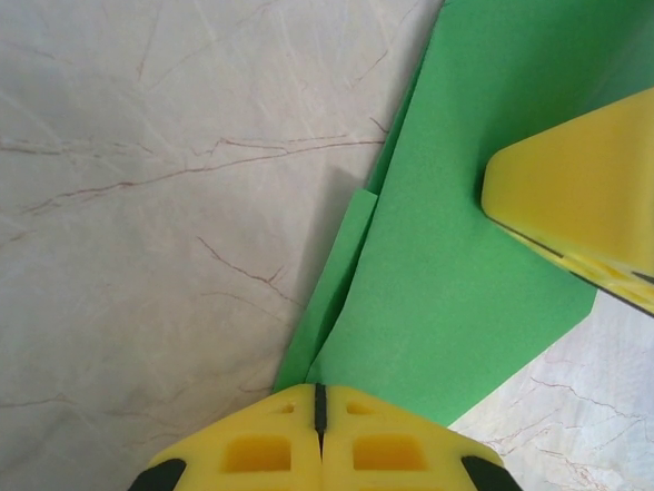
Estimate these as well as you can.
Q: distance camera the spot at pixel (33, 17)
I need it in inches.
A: 2.2 in.
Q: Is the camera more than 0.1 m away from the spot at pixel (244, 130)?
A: No.
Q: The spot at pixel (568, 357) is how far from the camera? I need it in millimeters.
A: I'd estimate 152 mm.
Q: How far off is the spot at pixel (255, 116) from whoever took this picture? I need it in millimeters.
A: 76 mm from the camera.
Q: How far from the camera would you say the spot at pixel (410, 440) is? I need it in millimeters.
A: Looks like 70 mm.
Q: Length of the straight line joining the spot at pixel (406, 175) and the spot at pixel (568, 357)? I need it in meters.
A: Around 0.103 m.
